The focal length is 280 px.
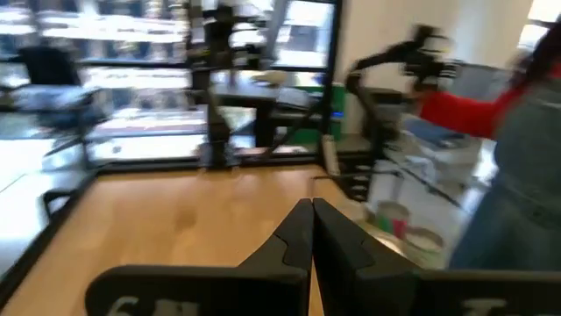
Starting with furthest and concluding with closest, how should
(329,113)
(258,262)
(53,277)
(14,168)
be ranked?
1. (14,168)
2. (329,113)
3. (53,277)
4. (258,262)

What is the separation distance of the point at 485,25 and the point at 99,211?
335.0cm

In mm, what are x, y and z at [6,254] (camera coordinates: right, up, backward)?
(-602, -203, -612)

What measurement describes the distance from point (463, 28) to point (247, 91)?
2.43 meters

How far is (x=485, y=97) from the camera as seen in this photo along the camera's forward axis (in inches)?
100.49

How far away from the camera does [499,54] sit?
106.32 inches

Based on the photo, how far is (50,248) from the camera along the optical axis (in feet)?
1.86

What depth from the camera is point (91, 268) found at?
0.53 m

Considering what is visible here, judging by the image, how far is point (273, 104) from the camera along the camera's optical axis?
1431mm

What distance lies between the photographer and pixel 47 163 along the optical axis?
2.60 metres

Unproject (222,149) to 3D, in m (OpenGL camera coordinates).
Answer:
(-0.203, 0.037, -0.947)

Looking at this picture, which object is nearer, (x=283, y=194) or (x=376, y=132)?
(x=283, y=194)

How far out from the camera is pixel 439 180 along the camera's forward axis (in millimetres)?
2954

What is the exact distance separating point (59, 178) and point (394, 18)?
330.5 cm

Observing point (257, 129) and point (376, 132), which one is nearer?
point (376, 132)

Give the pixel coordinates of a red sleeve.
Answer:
(465, 110)

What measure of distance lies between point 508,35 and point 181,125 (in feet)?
11.20

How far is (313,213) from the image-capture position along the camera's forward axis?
0.09m
